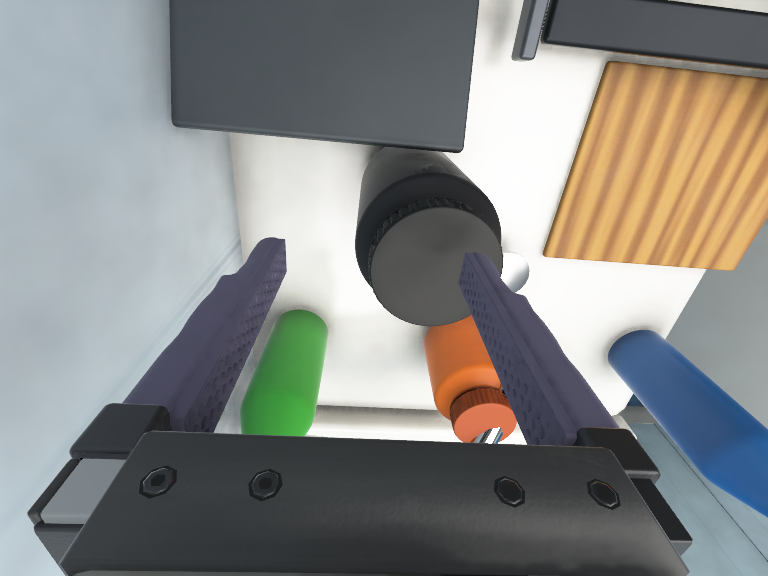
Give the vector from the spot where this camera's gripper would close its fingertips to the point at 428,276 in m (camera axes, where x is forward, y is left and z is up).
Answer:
(0.031, -0.029, -0.006)

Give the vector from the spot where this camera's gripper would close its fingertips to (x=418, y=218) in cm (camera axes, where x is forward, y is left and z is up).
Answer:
(1.4, -2.1, 2.3)

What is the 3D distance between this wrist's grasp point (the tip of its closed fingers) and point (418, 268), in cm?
3.6

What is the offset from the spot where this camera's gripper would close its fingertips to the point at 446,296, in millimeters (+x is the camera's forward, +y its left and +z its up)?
(38, -40, -17)

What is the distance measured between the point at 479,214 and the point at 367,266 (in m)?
0.073

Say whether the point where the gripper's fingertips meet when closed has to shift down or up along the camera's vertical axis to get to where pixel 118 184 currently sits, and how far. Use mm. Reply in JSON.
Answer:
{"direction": "up", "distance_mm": 41}

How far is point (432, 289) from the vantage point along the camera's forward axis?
0.203 m

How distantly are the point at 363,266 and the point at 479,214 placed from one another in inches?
2.99

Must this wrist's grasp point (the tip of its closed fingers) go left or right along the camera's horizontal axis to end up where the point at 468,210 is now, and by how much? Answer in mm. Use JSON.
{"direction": "right", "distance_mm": 47}

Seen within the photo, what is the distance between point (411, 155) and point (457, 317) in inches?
4.78

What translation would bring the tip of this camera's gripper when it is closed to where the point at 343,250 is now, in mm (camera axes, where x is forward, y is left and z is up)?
(217, 39, 28)

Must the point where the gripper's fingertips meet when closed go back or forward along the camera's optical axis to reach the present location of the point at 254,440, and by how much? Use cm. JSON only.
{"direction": "back", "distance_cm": 10.8}

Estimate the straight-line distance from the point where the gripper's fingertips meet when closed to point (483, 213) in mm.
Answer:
79

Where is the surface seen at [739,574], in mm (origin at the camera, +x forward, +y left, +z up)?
(1155, -1136, -915)

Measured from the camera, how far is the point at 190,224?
26.4 cm

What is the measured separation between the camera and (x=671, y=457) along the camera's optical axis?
1525 mm

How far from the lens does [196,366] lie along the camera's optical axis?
0.086 metres

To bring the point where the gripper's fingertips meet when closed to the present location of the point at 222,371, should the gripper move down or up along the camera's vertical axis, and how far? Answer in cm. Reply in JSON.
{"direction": "down", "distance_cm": 3.4}

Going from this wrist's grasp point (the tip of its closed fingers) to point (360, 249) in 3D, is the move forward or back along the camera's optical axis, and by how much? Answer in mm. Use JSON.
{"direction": "forward", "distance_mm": 52}

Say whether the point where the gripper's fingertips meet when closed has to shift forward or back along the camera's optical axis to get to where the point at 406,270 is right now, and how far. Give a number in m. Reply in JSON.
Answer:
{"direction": "forward", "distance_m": 0.029}
